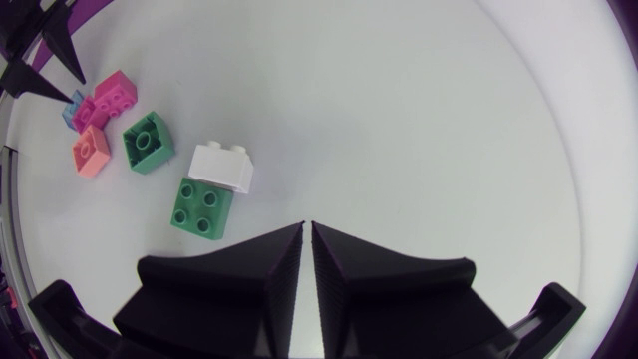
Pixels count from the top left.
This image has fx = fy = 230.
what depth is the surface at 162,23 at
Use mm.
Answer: 172
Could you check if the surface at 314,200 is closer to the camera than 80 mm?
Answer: no
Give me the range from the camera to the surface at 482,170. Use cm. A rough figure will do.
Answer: 17
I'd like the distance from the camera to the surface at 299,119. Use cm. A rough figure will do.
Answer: 16
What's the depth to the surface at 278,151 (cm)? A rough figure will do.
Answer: 15
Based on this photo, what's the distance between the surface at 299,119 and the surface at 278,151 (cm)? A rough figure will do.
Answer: 3
